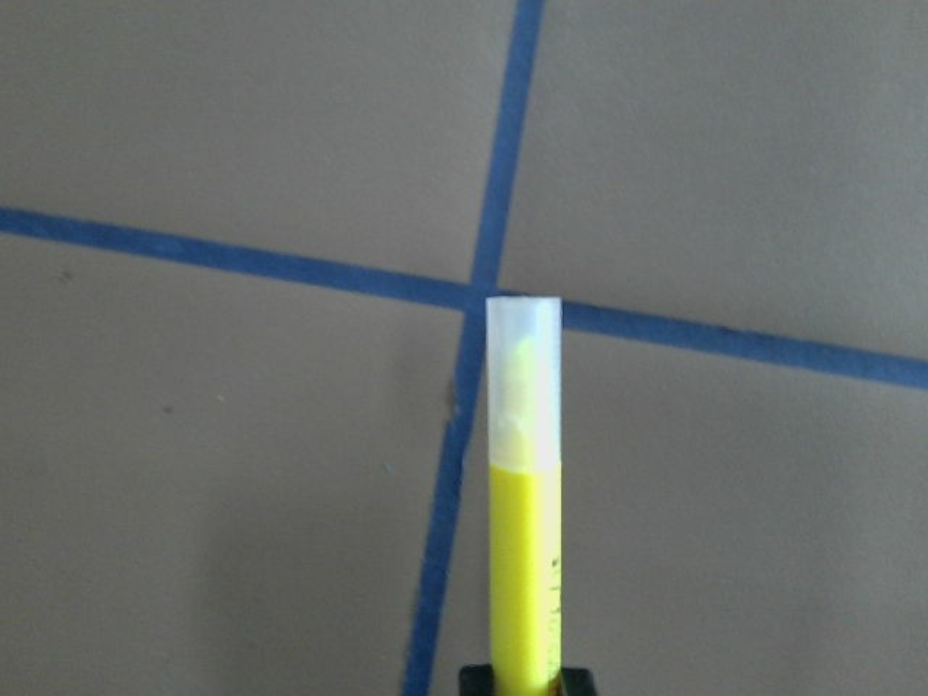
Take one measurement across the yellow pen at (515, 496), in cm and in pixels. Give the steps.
Physical size ≈ 1.7 cm
Opposite edges: (489, 496), (561, 496)
Size in pixels = 561 - 489 = 72 px
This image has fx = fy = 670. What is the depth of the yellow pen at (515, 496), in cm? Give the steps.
Distance from the camera = focal length × physical size / size in pixels = 670 × 1.7 / 72 = 15.8 cm
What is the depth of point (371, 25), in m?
0.257
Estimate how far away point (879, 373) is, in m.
0.237
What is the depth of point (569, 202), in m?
0.248
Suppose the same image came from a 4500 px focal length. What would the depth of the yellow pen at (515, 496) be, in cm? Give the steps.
Distance from the camera = focal length × physical size / size in pixels = 4500 × 1.7 / 72 = 106.2 cm
